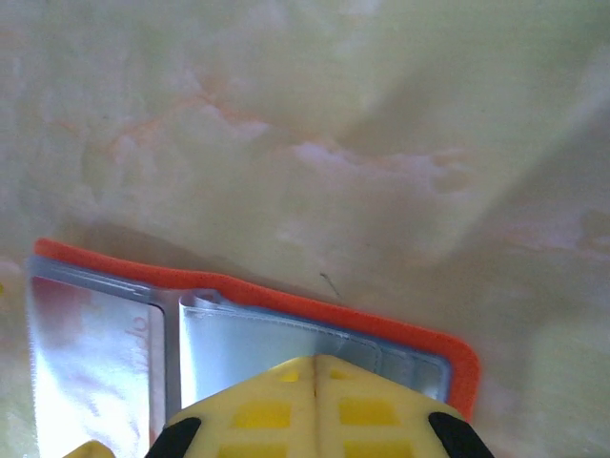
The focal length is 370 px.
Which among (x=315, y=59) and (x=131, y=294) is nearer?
(x=315, y=59)

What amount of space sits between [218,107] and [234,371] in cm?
7.5

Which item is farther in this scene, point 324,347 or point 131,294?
point 131,294

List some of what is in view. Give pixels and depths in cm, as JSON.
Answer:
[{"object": "holder", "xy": [286, 296], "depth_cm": 10.1}]

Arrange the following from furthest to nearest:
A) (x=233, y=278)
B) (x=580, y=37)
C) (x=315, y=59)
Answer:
(x=233, y=278) > (x=315, y=59) > (x=580, y=37)

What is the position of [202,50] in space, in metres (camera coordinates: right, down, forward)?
(-0.029, -0.049, 0.100)

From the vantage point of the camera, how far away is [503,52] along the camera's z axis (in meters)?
0.072

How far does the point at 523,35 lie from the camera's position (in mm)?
70

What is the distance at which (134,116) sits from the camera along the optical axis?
11.4cm

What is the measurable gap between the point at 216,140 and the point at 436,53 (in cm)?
6.0

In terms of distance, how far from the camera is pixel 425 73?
7.8 centimetres

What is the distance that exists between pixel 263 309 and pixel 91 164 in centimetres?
8.0

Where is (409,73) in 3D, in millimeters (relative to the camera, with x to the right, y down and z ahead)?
(22, -34, 80)

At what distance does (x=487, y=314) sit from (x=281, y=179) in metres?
0.058

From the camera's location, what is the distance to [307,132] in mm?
92

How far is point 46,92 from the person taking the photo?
0.130 m

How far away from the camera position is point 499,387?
0.083m

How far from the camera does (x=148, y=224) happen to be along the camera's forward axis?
0.394 ft
